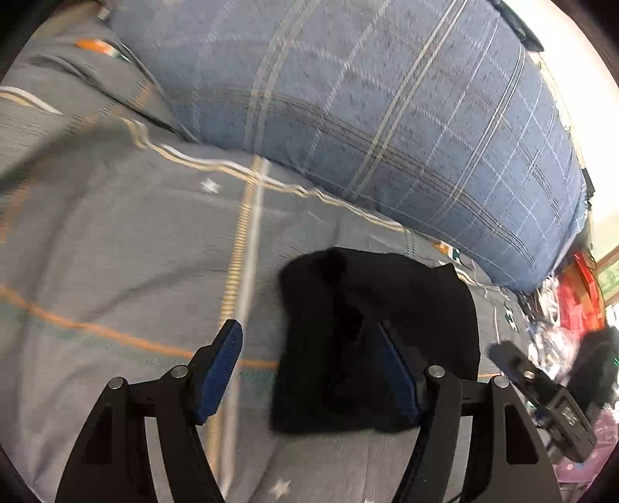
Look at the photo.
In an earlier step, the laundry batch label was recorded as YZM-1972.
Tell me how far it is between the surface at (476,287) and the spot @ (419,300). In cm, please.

30

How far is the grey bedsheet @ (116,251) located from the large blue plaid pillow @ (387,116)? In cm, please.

33

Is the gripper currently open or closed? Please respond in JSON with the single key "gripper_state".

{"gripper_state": "open"}

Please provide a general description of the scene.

A robotic or hand-held gripper with black fingers is positioned over a grey sheet patterned with stripes and small stars. A folded black cloth item lies on the sheet, and a blue plaid pillow rests behind it. Some colourful items are partly visible at the right side.

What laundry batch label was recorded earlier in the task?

The recorded laundry batch label was YZM-1972.

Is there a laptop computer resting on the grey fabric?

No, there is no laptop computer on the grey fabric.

